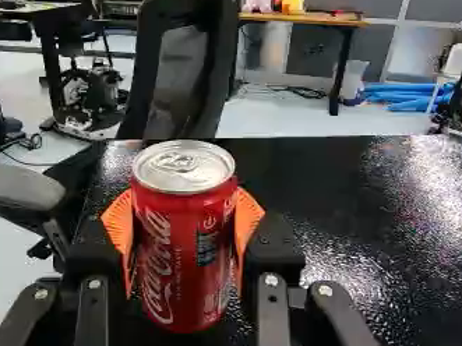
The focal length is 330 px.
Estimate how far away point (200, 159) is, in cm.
18.3
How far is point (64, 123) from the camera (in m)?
2.226
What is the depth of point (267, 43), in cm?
317.0
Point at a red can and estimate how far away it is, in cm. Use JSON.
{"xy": [184, 177], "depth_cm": 16.9}
